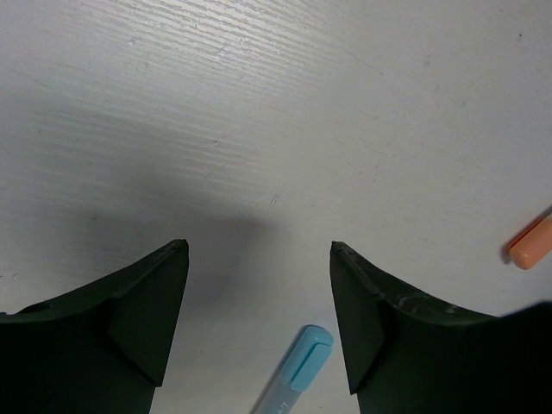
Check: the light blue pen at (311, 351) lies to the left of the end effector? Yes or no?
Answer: No.
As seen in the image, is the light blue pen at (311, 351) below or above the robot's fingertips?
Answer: Below.
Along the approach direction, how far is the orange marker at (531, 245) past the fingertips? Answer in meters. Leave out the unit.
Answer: 0.068
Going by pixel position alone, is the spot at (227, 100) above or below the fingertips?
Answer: Above.
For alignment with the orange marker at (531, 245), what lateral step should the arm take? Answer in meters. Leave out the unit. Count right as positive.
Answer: 0.215
